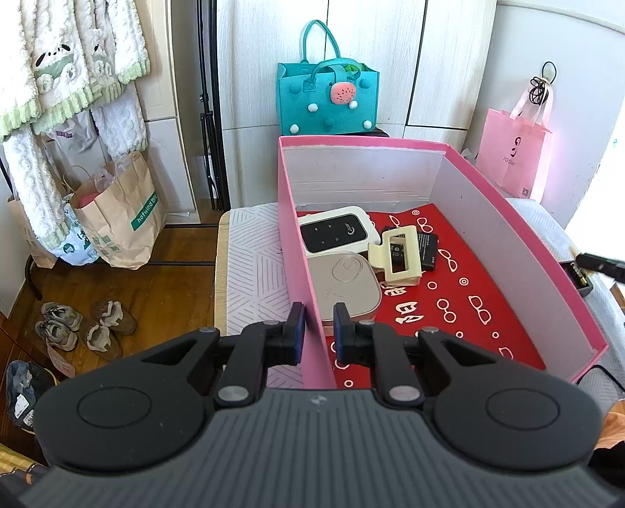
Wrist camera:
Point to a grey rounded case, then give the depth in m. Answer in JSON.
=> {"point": [346, 285], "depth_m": 0.247}
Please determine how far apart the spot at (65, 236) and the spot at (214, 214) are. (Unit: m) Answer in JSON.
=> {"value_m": 0.806}
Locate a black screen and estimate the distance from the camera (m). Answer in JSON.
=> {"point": [336, 228], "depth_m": 0.312}
